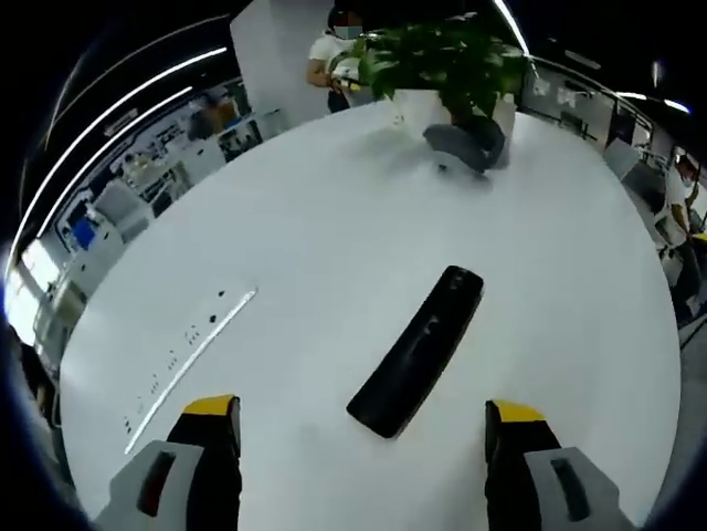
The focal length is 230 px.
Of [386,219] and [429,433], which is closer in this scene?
[429,433]

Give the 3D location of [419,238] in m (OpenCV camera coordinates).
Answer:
(0.060, -0.050, 0.250)

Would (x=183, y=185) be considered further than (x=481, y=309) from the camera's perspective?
Yes

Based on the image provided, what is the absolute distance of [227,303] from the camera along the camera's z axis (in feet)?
0.76

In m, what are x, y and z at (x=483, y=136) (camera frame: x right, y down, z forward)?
(0.213, -0.266, 0.321)

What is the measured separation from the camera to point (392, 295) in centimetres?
20.9

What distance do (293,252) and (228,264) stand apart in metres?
0.10

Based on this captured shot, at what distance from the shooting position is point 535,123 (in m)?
0.64

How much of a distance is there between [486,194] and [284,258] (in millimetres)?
291

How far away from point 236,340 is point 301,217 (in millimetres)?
184

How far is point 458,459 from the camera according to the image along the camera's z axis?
119 millimetres

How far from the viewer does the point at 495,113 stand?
29.9 cm

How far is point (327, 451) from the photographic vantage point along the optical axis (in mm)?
135

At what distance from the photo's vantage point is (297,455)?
13.4cm

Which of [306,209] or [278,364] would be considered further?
[306,209]

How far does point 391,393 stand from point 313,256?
168 millimetres

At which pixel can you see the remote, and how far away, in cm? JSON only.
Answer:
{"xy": [419, 349], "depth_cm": 16.3}

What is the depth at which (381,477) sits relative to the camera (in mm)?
119
